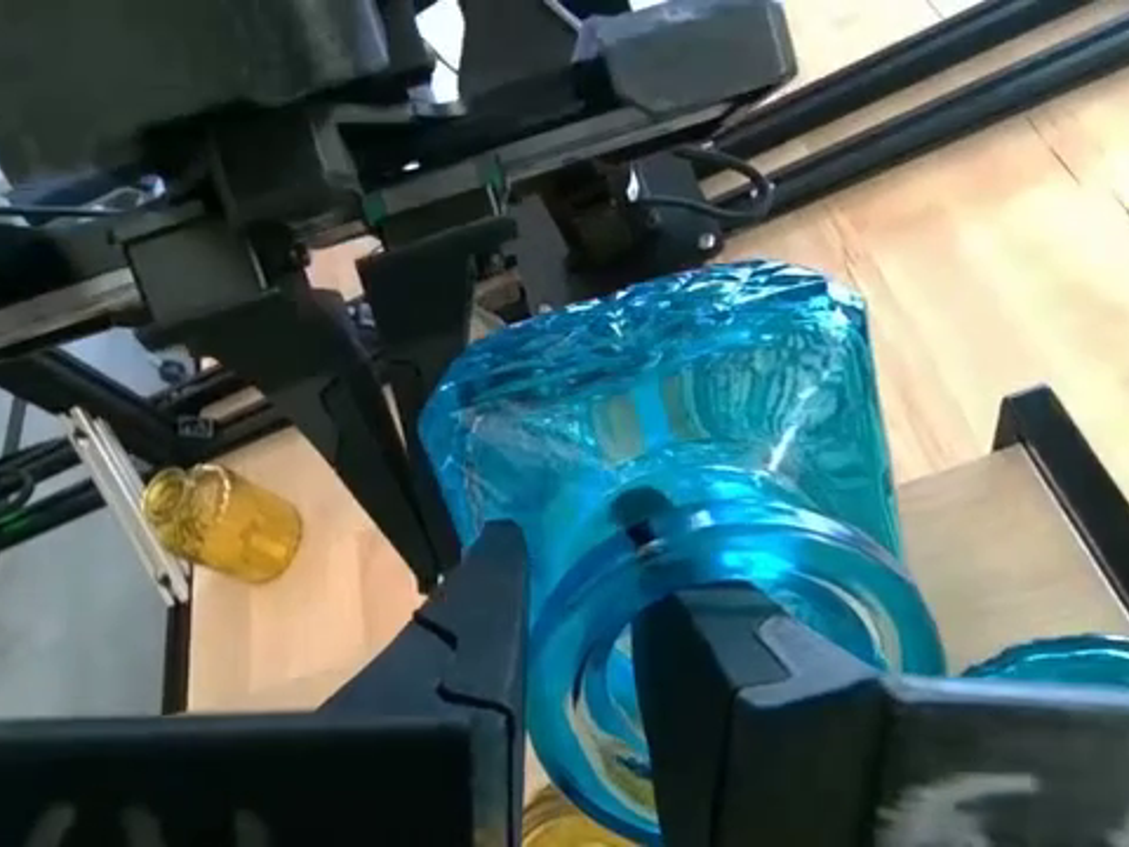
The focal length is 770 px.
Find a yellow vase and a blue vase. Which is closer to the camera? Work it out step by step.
Yellow vase: pixel (226, 525), depth ≈ 47.5 cm
Blue vase: pixel (659, 415), depth ≈ 11.0 cm
Compare the depths: 11.0 < 47.5
Closer to the camera: blue vase
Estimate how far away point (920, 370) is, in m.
0.39
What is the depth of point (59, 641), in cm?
178.6
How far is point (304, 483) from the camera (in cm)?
54.2
